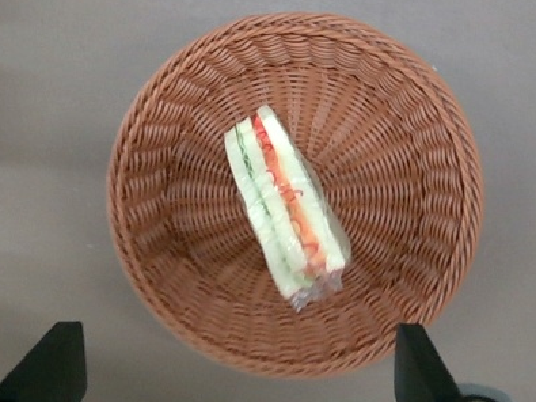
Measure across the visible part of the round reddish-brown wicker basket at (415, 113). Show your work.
Real span ≈ 29.2 cm
Edge pixels: (149, 307), (441, 79)
Span in pixels = √((441 − 149)² + (307 − 79)²) = 370 px
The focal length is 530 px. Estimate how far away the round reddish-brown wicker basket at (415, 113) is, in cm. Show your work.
Distance from the camera = focal length × real span / span in pixels = 530 × 29.2 / 370 = 41.8 cm
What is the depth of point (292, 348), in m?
0.445
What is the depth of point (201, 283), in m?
0.462
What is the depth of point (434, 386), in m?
0.114
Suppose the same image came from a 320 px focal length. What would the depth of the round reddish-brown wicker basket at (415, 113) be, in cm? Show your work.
Distance from the camera = focal length × real span / span in pixels = 320 × 29.2 / 370 = 25.3 cm
